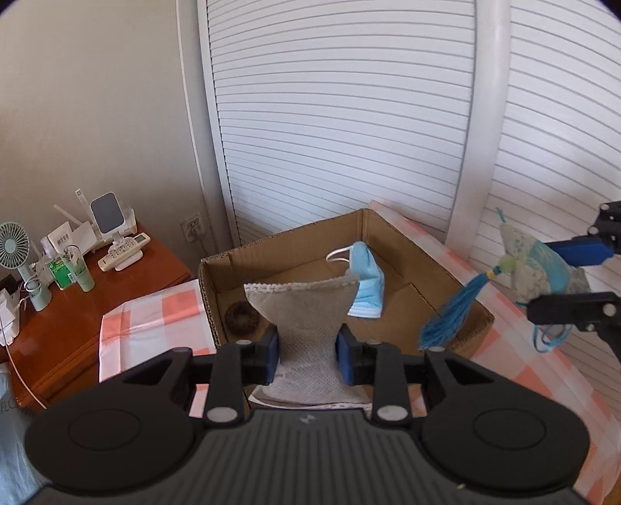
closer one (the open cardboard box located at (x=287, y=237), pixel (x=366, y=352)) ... pixel (x=366, y=352)
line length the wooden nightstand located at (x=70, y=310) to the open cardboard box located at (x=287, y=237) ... 0.47 m
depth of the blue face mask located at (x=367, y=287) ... 0.30 m
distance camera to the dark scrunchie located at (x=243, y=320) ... 0.32 m
